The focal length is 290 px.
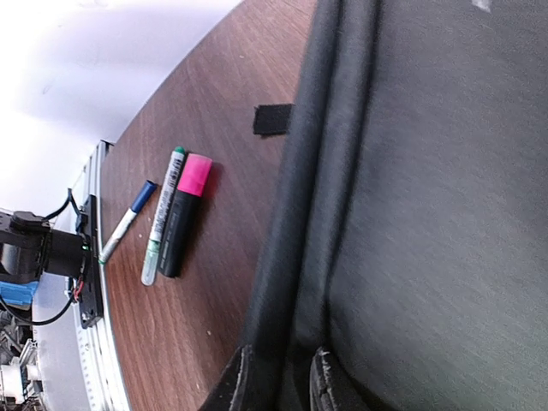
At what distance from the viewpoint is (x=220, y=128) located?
25.3cm

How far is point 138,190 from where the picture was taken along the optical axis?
315mm

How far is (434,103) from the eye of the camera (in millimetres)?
110

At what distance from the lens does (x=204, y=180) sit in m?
0.235

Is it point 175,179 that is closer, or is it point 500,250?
point 500,250

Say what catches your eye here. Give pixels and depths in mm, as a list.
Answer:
- green-capped marker (161,217): 256 mm

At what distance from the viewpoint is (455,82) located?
105 millimetres

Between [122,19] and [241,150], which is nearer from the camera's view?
[241,150]

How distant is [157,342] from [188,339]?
47mm

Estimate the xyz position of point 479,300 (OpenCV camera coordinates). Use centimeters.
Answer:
(7.3, 3.5, 8.4)

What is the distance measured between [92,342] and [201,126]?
0.315 meters

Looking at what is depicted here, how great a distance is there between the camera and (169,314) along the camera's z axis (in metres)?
0.229

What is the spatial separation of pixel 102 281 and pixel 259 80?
12.21 inches

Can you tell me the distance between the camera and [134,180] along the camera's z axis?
32.9cm

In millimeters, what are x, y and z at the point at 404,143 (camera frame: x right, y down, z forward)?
(54, -26, 115)

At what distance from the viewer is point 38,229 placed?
27.3cm

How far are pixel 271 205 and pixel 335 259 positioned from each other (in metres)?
0.084
